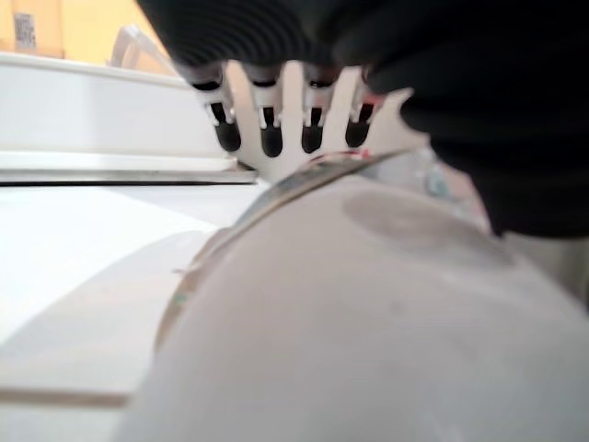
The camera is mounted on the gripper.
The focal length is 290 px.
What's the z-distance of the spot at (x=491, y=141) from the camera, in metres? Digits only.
0.063
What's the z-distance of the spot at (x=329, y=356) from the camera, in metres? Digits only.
0.091
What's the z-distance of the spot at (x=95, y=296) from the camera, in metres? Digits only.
0.160
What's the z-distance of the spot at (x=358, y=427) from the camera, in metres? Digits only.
0.081
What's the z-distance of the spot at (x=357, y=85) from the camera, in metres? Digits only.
0.114
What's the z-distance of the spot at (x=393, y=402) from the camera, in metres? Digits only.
0.083
